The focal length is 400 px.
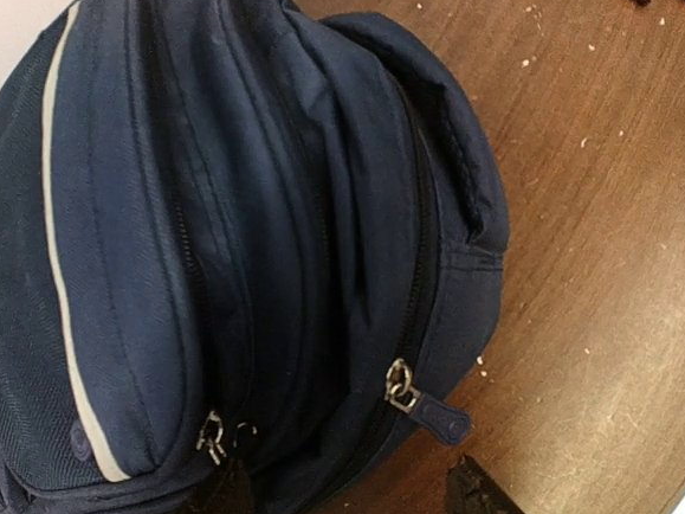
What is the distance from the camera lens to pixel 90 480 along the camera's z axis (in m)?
0.10

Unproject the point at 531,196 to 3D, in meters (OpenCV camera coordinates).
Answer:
(0.094, -0.031, 0.182)

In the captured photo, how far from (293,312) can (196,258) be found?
0.03 metres

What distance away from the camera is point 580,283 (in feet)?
0.54

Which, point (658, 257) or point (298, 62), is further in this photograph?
point (658, 257)

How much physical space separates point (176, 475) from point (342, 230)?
8.6 cm

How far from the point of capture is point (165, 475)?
95 millimetres

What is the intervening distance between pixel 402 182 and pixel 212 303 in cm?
6.1

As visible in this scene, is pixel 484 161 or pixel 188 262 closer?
pixel 188 262

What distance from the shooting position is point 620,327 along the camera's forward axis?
0.15 meters

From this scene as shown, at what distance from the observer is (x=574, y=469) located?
0.468 feet

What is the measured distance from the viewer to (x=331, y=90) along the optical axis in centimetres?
11.3

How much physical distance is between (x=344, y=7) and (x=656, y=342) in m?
0.30

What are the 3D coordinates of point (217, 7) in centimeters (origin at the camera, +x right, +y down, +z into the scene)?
(-4.6, -9.2, 12.2)

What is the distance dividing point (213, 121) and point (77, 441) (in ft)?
0.37

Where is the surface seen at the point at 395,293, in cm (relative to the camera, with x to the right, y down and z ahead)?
(1.4, 1.0, 10.5)

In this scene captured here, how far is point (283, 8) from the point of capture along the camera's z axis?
12.8 cm

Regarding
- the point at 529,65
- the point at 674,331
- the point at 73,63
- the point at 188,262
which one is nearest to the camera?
the point at 188,262

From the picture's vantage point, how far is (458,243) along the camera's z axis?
122 millimetres

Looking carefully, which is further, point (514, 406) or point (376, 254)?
point (514, 406)

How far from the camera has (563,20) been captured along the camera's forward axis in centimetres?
19.4

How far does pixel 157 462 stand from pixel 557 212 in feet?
0.64

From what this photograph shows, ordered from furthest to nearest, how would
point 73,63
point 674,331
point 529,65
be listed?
1. point 529,65
2. point 674,331
3. point 73,63
